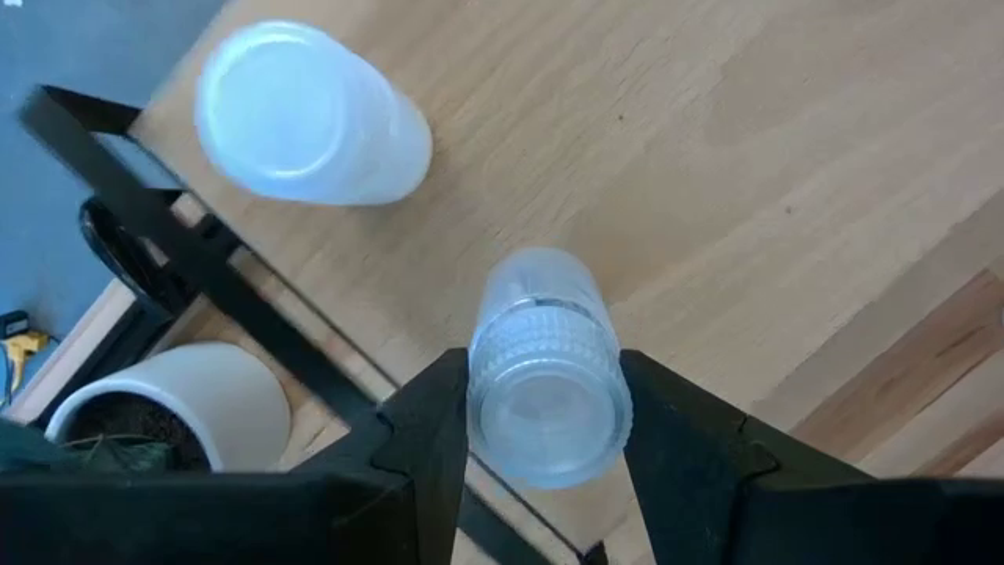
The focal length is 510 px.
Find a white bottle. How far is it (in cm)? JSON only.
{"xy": [542, 377], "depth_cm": 9.2}
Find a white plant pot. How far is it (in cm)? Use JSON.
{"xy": [174, 410], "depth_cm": 24.7}
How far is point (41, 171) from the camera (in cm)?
117.0
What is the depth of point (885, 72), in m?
0.136
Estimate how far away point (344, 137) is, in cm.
9.1
